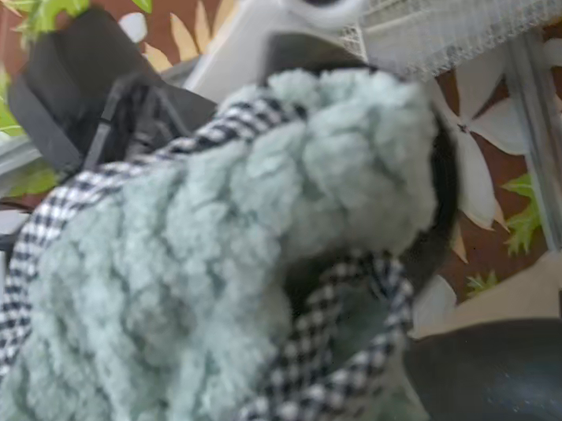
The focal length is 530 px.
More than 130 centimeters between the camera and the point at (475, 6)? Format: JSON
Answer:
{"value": false}
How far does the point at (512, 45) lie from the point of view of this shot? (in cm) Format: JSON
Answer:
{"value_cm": 75.7}
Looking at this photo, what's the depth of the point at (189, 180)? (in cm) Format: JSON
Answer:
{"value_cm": 7.2}
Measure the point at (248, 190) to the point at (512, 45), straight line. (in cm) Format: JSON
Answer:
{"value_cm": 77.8}
